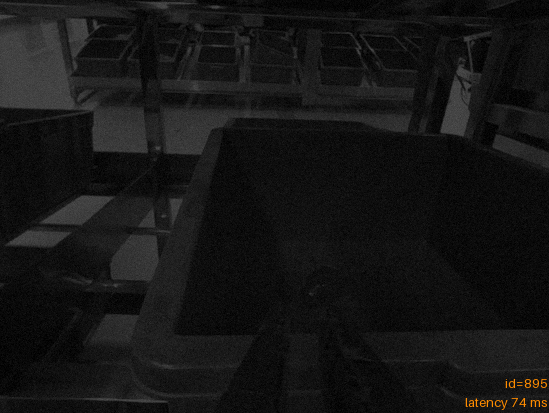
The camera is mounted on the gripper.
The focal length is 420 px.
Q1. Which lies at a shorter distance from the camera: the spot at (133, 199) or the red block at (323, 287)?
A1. The red block at (323, 287).

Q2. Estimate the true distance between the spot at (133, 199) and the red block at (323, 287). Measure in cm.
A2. 48.7 centimetres.

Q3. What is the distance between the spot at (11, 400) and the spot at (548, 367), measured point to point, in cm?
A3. 39.3 centimetres.

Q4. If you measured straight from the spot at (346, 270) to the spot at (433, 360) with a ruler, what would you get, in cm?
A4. 41.5 centimetres.

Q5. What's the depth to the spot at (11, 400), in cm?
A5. 34.5 centimetres.

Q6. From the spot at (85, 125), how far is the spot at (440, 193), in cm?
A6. 76.2 centimetres.

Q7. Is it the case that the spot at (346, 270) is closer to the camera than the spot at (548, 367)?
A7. No.

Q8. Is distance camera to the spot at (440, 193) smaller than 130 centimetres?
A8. Yes.

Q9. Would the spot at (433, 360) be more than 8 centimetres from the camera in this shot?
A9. Yes.

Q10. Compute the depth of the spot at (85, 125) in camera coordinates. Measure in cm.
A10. 94.5 centimetres.

